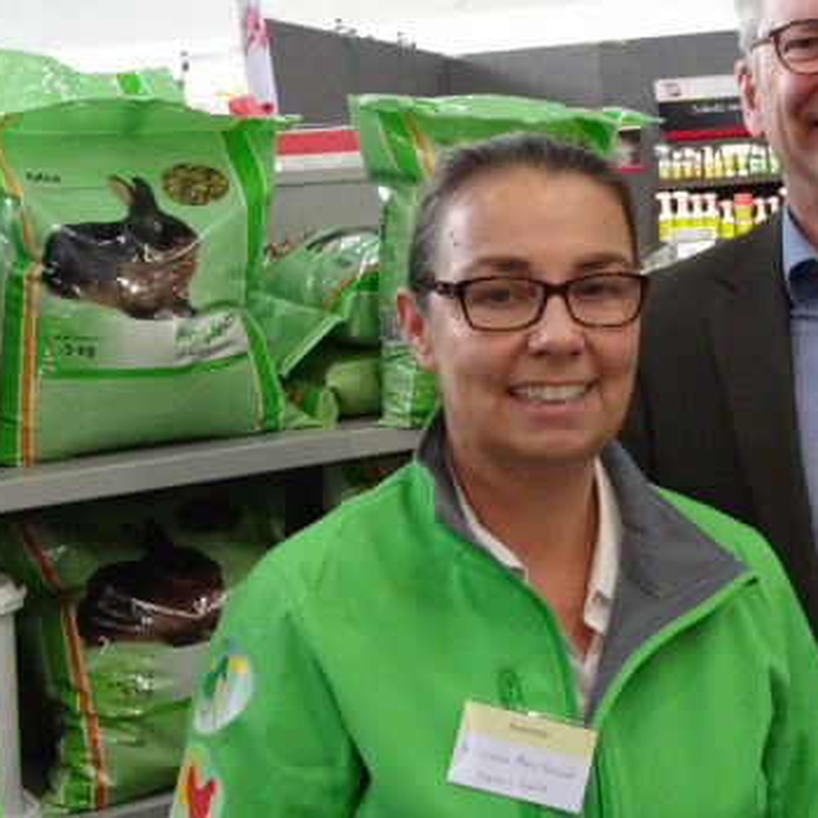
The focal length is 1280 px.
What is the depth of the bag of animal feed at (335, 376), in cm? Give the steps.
Edges: (284, 381), (381, 381)
Actual span ≈ 14.8 cm
Span in the image = 381 − 284 = 97 px
Distance from the camera = focal length × actual span ÷ span in the image = 1280 × 14.8 ÷ 97 = 195.3 cm
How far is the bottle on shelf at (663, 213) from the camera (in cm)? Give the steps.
Edges: (664, 191), (666, 240)
Actual span ≈ 28.5 cm
Span in the image = √((666 − 664)² + (240 − 191)²) = 49 px
Distance from the camera = focal length × actual span ÷ span in the image = 1280 × 28.5 ÷ 49 = 744.5 cm
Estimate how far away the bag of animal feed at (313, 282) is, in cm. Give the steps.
Edges: (257, 284), (379, 284)
Actual span ≈ 19.0 cm
Span in the image = 379 − 257 = 122 px
Distance from the camera = focal length × actual span ÷ span in the image = 1280 × 19.0 ÷ 122 = 199.3 cm
